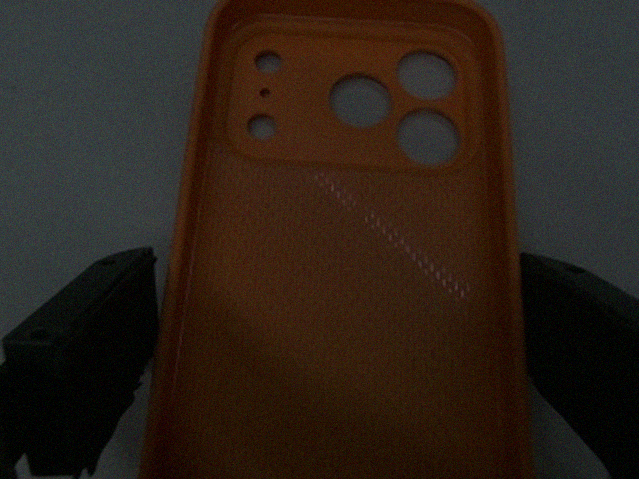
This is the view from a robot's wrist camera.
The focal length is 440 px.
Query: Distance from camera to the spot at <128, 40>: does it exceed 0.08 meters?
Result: Yep.
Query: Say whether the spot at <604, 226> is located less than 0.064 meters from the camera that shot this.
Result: Nope.
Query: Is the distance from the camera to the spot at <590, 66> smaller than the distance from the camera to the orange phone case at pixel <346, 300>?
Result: Nope.
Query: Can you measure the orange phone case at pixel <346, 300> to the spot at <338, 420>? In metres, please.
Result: Around 0.023 meters.
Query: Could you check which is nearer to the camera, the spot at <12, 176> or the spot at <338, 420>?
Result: The spot at <338, 420>.
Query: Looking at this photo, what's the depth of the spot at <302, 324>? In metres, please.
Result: Around 0.088 meters.
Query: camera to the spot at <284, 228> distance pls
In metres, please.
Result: Around 0.093 meters.
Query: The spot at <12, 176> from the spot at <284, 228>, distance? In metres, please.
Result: Around 0.075 meters.
